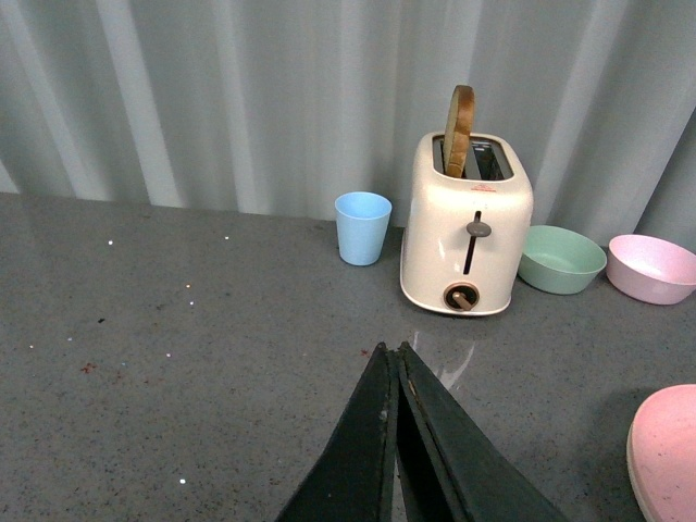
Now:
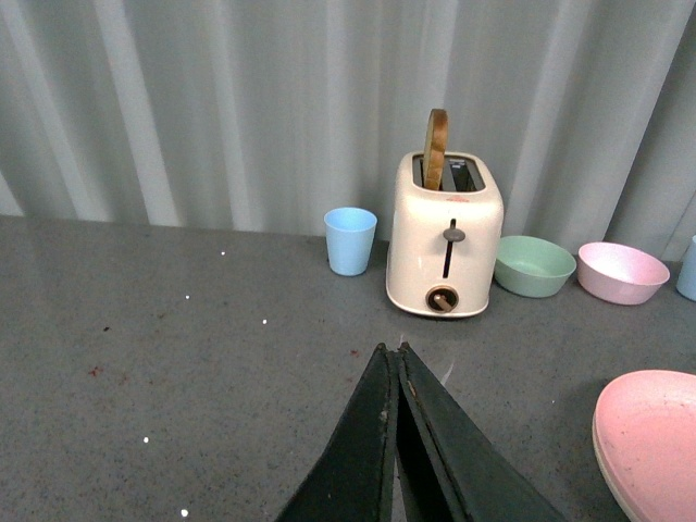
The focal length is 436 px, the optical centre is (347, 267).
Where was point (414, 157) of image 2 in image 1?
[434, 138]
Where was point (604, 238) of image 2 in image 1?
[635, 229]
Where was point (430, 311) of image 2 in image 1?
[447, 309]
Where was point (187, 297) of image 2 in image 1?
[188, 286]
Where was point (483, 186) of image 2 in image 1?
[511, 174]
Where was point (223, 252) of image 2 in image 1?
[227, 237]
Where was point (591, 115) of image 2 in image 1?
[631, 95]
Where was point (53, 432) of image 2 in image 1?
[41, 436]
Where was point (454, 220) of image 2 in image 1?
[478, 212]
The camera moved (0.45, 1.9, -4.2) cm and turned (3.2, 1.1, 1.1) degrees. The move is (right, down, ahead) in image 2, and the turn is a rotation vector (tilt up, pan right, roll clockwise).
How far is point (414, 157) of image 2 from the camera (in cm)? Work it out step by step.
In image 1: (434, 138)
Lens distortion: small
With the camera's turn undone = (434, 138) rotated by (-3.2, -1.1, -1.1) degrees = (422, 163)
Parallax in x = 422 - 414 = 8 px, too small to triangulate
Depth ~ 64.2 cm
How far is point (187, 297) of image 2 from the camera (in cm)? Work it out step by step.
In image 1: (188, 286)
Lens distortion: small
With the camera's turn undone = (188, 286) rotated by (-3.2, -1.1, -1.1) degrees = (178, 314)
Parallax in y = 314 - 297 = 17 px
Pixels from centre = 314 - 267 = 47 px
Depth = (focal length * move down - pixels from centre * move ahead) / parallax = (436 * 1.9 - 47 * (-4.2)) / 17 = (828.4 - (-197.4)) / 17 = 1025.8 / 17 = 60.3 cm
